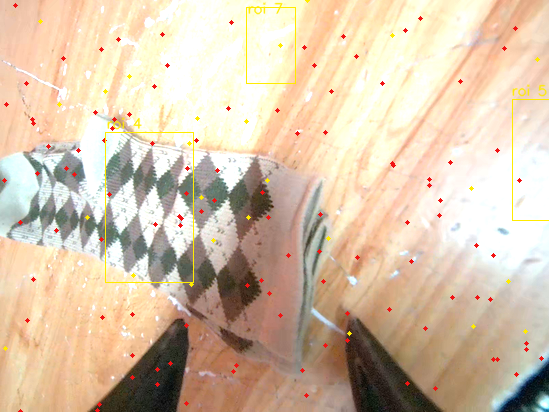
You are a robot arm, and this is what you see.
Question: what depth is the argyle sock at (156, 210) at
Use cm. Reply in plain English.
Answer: The argyle sock at (156, 210) sits 13.8cm from the camera.

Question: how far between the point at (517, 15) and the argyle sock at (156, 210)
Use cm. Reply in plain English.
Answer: Measured in 3D, the distance from the point at (517, 15) to the argyle sock at (156, 210) is 17.7cm.

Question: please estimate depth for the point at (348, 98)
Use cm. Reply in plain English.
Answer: Measured from the camera, the point at (348, 98) is 10.2cm away.

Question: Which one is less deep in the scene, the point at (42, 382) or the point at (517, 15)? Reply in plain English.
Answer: Comparing the point at (42, 382) with the point at (517, 15), the nearer to the camera is the point at (517, 15).

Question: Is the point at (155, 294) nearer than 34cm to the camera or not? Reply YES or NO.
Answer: YES

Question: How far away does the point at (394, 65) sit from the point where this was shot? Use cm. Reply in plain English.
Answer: The distance from the camera to the point at (394, 65) is 9.5cm.

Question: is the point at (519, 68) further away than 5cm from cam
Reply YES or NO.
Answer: YES

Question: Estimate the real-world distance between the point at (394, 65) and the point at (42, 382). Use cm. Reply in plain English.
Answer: The distance separating the point at (394, 65) and the point at (42, 382) is roughly 37.1cm.

